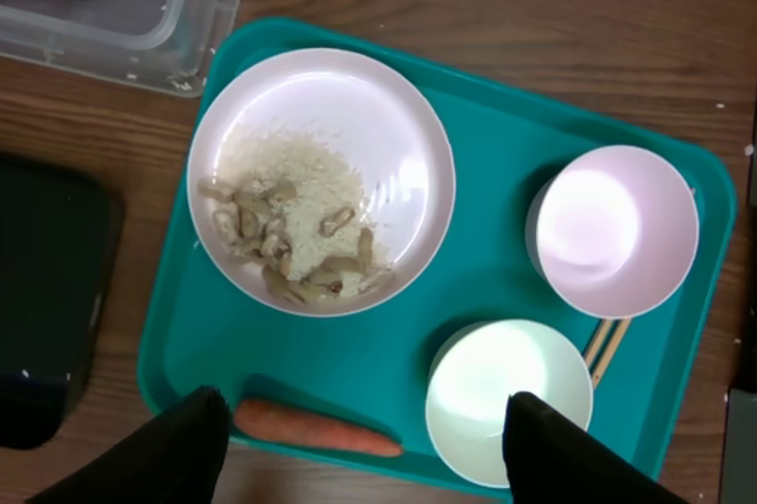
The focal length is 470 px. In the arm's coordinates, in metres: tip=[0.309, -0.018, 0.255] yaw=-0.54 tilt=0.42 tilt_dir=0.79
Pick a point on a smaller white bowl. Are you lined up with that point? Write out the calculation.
Smaller white bowl: pixel (503, 358)
Spot straight below the gripper: (330, 277)
Gap right in the picture: about 0.132 m
Gap up in the picture: about -0.064 m
Picture right, in the arm's axes = (cos(yaw), sin(yaw)) = (cos(-0.54), sin(-0.54)) = (0.858, -0.514)
Picture up, in the arm's axes = (-sin(yaw), cos(yaw)) = (0.514, 0.858)
Move = gap right * picture right + gap up * picture up = 0.132 * (0.858, -0.514) + (-0.064) * (0.514, 0.858) = (0.080, -0.123) m
Goal = tip + move = (0.309, -0.018) + (0.080, -0.123) = (0.389, -0.141) m
Length of the move = sqrt(0.080^2 + (-0.123)^2) = 0.147 m
Lined up (within 0.02 m)? 0.147 >= 0.02, so no
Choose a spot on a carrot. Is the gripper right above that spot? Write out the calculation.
Carrot: pixel (273, 423)
Spot straight below the gripper: (330, 277)
Gap right in the picture: about -0.039 m
Gap up in the picture: about -0.103 m
Picture right, in the arm's axes = (cos(yaw), sin(yaw)) = (cos(-0.54), sin(-0.54)) = (0.858, -0.514)
Picture up, in the arm's axes = (-sin(yaw), cos(yaw)) = (0.514, 0.858)
Move = gap right * picture right + gap up * picture up = -0.039 * (0.858, -0.514) + (-0.103) * (0.514, 0.858) = (-0.086, -0.068) m
Goal = tip + move = (0.309, -0.018) + (-0.086, -0.068) = (0.223, -0.086) m
Length of the move = sqrt((-0.086)^2 + (-0.068)^2) = 0.110 m
Lined up (within 0.02 m)? 0.110 >= 0.02, so no
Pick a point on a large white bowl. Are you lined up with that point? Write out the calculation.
Large white bowl: pixel (326, 92)
Spot straight below the gripper: (330, 277)
Gap right in the picture: about -0.003 m
Gap up in the picture: about 0.131 m
Picture right, in the arm's axes = (cos(yaw), sin(yaw)) = (cos(-0.54), sin(-0.54)) = (0.858, -0.514)
Picture up, in the arm's axes = (-sin(yaw), cos(yaw)) = (0.514, 0.858)
Move = gap right * picture right + gap up * picture up = -0.003 * (0.858, -0.514) + 0.131 * (0.514, 0.858) = (0.065, 0.114) m
Goal = tip + move = (0.309, -0.018) + (0.065, 0.114) = (0.374, 0.096) m
Length of the move = sqrt(0.065^2 + 0.114^2) = 0.131 m
Lined up (within 0.02 m)? 0.131 >= 0.02, so no
